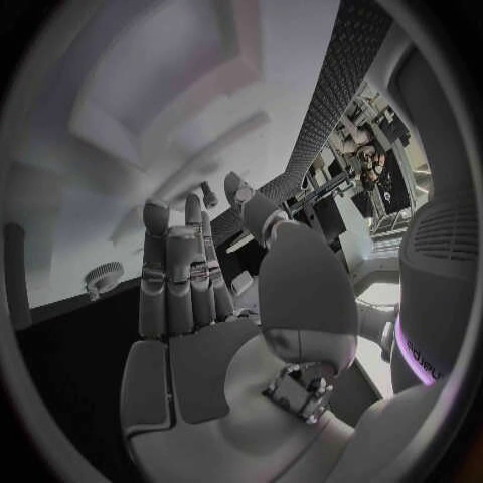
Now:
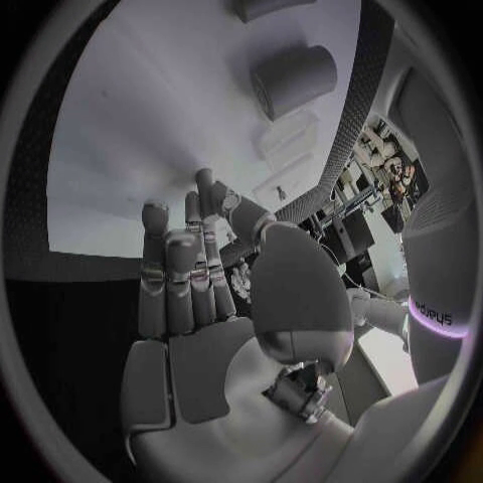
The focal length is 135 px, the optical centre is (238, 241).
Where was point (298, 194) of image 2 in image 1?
[255, 186]
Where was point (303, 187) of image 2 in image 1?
[261, 177]
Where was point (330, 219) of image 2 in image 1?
[300, 206]
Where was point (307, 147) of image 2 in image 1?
[255, 96]
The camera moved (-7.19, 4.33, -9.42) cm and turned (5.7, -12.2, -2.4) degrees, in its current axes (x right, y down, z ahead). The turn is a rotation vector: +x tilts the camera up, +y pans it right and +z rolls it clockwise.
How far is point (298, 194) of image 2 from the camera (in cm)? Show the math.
Same point in image 1: (255, 186)
Lens distortion: too large to triangulate
Depth ≈ 31.2 cm
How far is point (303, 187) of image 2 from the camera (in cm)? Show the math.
Same point in image 1: (261, 177)
Lens distortion: too large to triangulate
Depth ≈ 28.7 cm
